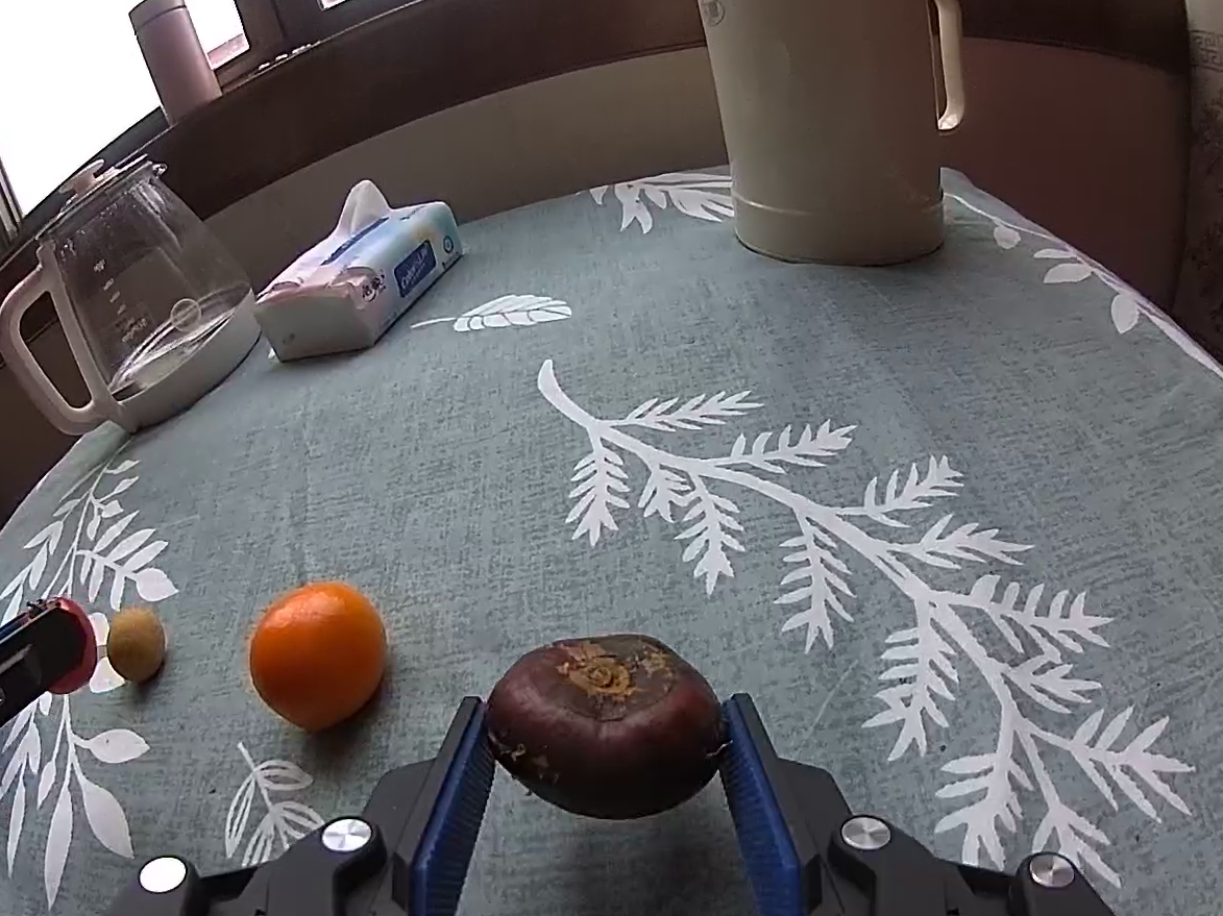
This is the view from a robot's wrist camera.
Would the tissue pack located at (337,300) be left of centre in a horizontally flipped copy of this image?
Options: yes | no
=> no
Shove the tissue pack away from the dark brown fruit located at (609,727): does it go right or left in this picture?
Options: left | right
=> left
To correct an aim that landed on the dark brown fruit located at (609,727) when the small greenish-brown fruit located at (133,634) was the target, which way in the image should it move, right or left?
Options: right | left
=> left
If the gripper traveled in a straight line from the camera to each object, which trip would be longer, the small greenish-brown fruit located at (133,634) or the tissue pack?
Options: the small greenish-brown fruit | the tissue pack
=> the tissue pack
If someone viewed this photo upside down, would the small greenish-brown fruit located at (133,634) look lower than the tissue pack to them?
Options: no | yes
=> no
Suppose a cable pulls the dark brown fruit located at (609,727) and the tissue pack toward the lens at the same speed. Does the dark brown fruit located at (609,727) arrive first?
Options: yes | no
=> yes
